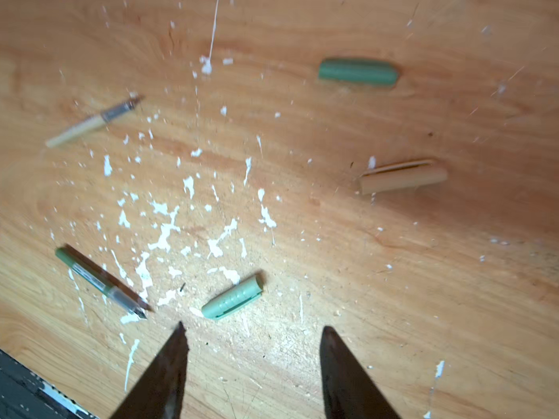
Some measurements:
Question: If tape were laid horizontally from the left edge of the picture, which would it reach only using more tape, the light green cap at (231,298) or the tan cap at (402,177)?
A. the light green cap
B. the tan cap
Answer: B

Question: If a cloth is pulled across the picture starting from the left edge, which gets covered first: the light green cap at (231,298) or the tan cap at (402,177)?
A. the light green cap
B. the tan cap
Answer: A

